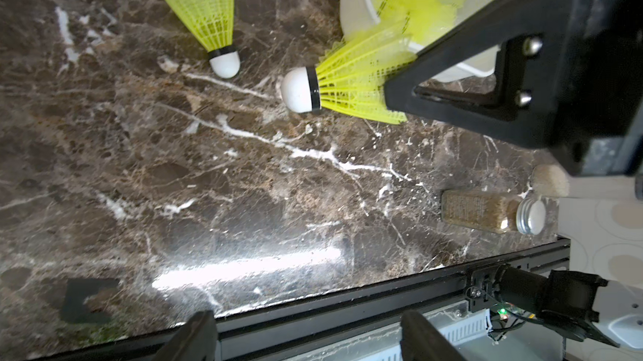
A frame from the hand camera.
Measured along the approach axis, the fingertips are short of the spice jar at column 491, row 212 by 8.6 inches.
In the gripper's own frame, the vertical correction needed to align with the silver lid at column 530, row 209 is 3.0 inches down.
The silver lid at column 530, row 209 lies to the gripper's right.
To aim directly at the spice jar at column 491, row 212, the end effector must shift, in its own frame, down.
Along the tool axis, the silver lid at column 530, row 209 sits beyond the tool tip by 7.6 inches.
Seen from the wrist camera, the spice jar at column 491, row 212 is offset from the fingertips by 9.8 inches right.
